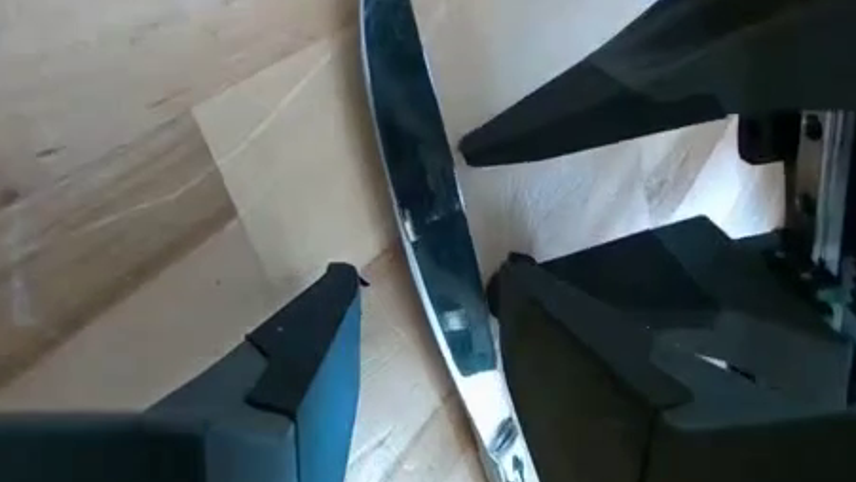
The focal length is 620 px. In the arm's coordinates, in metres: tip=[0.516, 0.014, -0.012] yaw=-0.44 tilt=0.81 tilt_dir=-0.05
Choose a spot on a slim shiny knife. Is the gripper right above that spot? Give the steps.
Slim shiny knife: at (416, 150)
Where the gripper would land: (374, 281)
Gap right in the image ≈ 0.010 m
Gap up in the image ≈ 0.026 m
Image right, in the arm's axes = (cos(yaw), sin(yaw)) = (cos(-0.44), sin(-0.44)) = (0.905, -0.426)
Image up, in the arm's axes = (-sin(yaw), cos(yaw)) = (0.426, 0.905)
Move = gap right × image right + gap up × image up = 0.010 × (0.905, -0.426) + 0.026 × (0.426, 0.905) = (0.020, 0.019) m
Goal = tip + move = (0.516, 0.014) + (0.020, 0.019) = (0.536, 0.033) m
Length of the move = √(0.020² + 0.019²) = 0.028 m
Lined up (within 0.02 m)? 0.028 ≥ 0.02, so no
